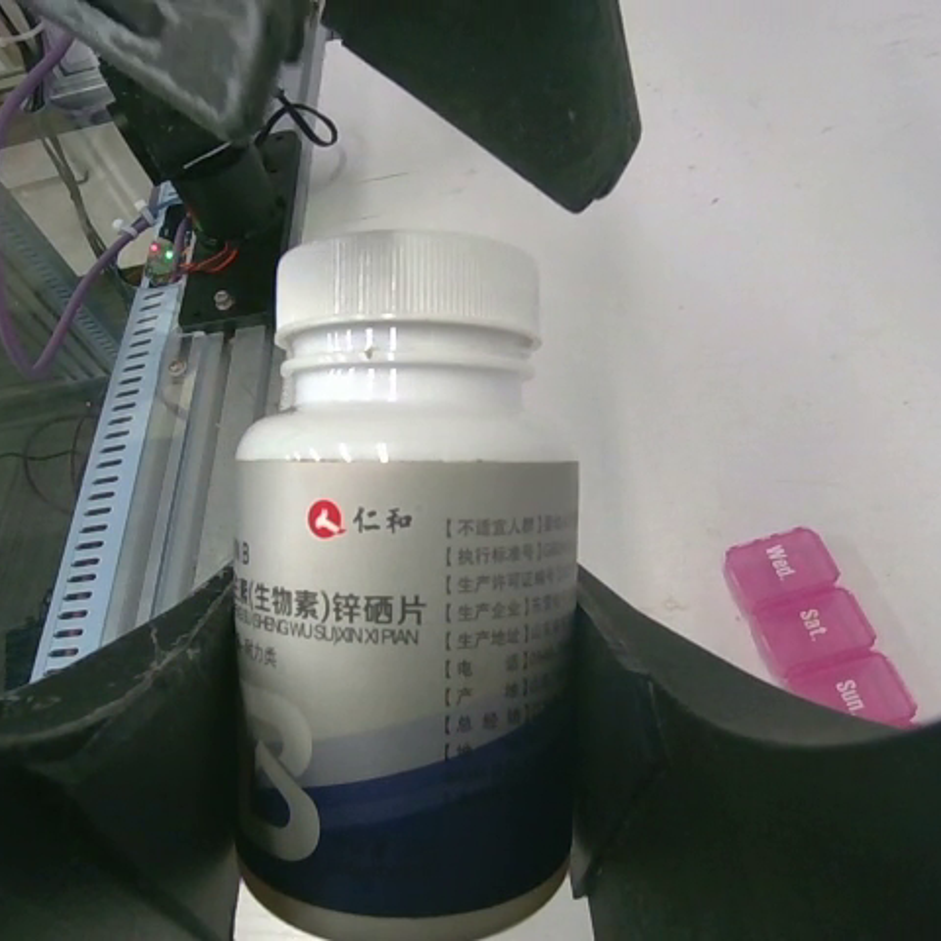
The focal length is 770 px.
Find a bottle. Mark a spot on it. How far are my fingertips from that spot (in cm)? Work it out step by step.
Where the fingertips would meet: at (407, 566), depth ≈ 14.9 cm
Bottle: at (404, 579), depth ≈ 9.0 cm
Ahead = object depth - fingertip depth = 9.0 - 14.9 = -5.9 cm
Right of the fingertips ≈ 0.0 cm
Down from the fingertips ≈ -0.6 cm
Distance = √(ahead² + right² + down²) = √((-5.9)² + 0.0² + (-0.6)²) = 5.9 cm
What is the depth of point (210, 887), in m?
0.102
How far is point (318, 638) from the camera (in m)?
0.092
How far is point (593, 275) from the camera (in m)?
0.458
